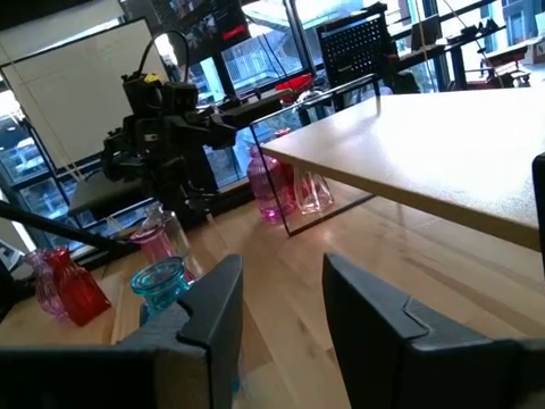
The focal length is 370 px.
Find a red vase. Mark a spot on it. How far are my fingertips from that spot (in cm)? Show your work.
Where the fingertips would meet: pixel (286, 266), depth ≈ 10.9 cm
Red vase: pixel (85, 301), depth ≈ 53.8 cm
Ahead = object depth - fingertip depth = 53.8 - 10.9 = 42.9 cm
Right of the fingertips ≈ -25.3 cm
Down from the fingertips ≈ 12.5 cm
Distance = √(ahead² + right² + down²) = √(42.9² + (-25.3)² + 12.5²) = 51.3 cm
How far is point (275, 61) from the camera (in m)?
3.610
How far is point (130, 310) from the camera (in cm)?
52.7
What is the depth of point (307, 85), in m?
2.710
